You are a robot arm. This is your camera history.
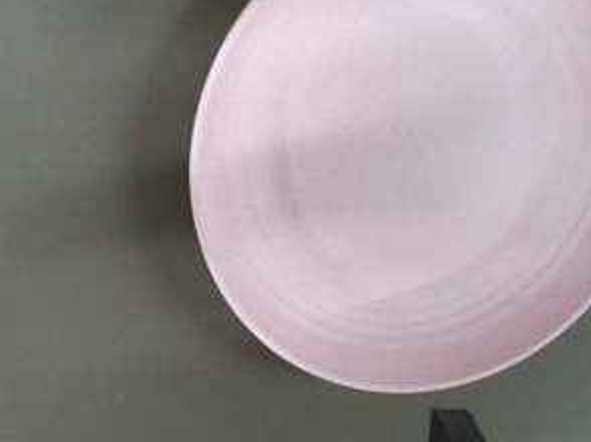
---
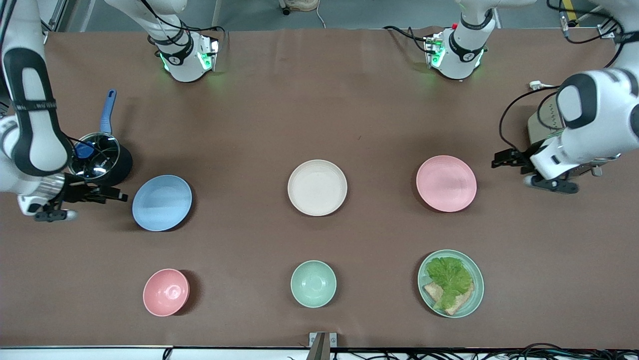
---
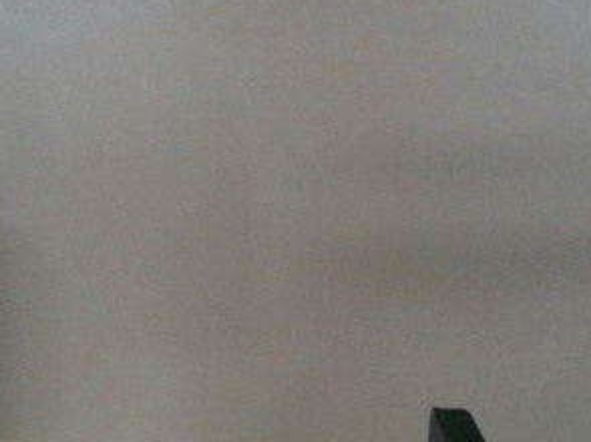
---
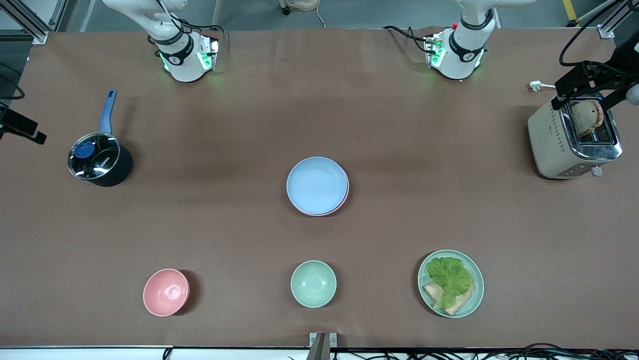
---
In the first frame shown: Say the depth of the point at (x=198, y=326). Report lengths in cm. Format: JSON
{"value_cm": 33.9}
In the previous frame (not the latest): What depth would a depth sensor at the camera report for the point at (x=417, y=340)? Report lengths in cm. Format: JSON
{"value_cm": 70.2}
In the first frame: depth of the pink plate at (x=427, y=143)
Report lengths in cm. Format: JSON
{"value_cm": 33.2}
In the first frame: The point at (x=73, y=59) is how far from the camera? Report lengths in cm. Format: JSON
{"value_cm": 28.9}
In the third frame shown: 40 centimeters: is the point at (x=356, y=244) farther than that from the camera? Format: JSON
{"value": true}
